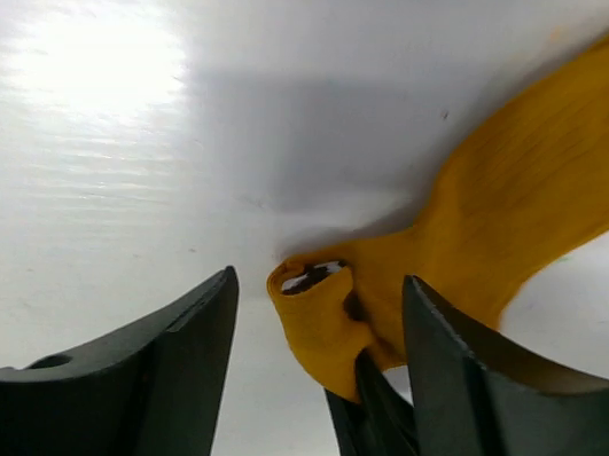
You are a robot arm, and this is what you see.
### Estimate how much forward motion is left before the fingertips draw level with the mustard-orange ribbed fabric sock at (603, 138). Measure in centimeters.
5.5 cm.

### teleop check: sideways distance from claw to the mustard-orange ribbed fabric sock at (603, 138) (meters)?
Right 0.106 m.

